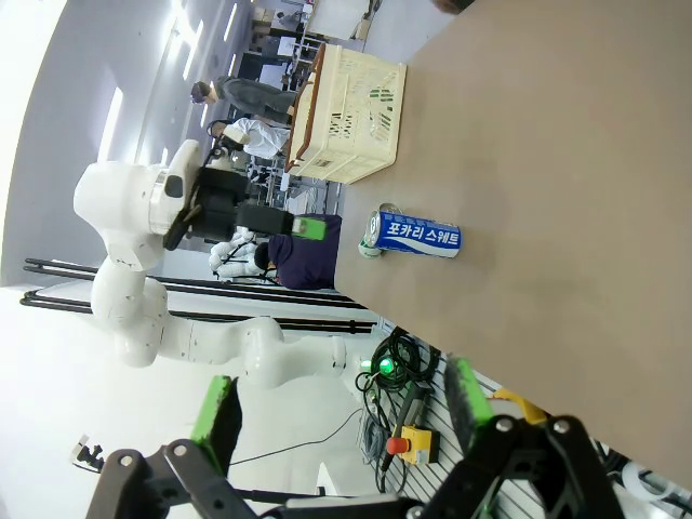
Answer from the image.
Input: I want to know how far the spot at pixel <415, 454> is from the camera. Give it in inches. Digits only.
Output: 30.3
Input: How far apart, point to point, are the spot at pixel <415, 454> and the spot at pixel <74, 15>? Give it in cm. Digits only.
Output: 285.1
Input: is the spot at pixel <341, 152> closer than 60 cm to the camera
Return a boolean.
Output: false
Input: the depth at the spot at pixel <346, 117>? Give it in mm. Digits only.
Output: 789
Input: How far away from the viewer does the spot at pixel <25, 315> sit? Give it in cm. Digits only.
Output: 135.7
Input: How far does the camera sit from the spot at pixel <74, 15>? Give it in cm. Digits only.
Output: 163.3
